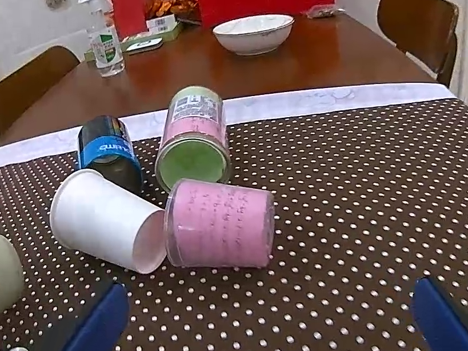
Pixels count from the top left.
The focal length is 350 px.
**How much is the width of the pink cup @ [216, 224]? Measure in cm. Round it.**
7 centimeters

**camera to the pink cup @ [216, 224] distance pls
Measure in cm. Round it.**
24 centimeters

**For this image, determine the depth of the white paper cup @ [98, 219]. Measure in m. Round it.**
0.25 meters

